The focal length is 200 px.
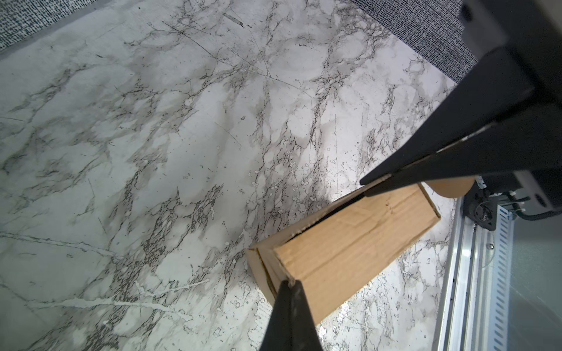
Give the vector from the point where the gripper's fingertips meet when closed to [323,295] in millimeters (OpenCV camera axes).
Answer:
(18, 5, 5)

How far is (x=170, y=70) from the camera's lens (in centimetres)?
30.3

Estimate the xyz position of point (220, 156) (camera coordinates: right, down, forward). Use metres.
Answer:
(-0.096, -0.029, 0.284)

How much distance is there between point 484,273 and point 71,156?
645 mm

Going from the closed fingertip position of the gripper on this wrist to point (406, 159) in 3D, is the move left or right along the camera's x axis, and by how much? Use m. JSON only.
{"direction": "right", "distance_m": 0.056}

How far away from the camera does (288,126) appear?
33.1 cm

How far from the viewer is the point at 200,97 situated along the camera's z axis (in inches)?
11.91

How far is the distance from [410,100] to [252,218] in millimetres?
420

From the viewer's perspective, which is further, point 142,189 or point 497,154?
point 142,189

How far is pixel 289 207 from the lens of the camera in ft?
0.948

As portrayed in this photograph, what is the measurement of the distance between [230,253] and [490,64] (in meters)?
0.263

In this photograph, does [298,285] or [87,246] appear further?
[87,246]

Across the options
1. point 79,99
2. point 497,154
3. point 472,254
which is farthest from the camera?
point 472,254

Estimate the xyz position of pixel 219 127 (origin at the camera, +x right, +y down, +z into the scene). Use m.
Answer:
(-0.103, -0.072, 0.297)

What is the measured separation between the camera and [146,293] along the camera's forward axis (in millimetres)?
216

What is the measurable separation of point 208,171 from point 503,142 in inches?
10.84

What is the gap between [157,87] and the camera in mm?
289

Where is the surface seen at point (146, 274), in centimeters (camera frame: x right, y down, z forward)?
(-15.9, 10.1, 22.1)

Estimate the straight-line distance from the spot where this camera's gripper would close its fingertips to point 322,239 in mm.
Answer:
29

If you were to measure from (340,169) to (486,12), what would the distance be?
269mm

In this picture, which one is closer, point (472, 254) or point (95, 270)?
point (95, 270)

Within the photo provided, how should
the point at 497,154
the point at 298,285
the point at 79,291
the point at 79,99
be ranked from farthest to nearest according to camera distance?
the point at 79,99 → the point at 79,291 → the point at 298,285 → the point at 497,154

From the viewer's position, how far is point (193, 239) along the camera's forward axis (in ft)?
0.800

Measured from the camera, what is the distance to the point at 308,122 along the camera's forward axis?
13.54 inches

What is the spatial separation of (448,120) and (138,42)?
0.407m

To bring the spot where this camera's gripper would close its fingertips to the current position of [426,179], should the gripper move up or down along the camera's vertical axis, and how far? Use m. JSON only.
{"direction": "up", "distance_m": 0.050}

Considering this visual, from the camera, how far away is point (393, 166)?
0.099m
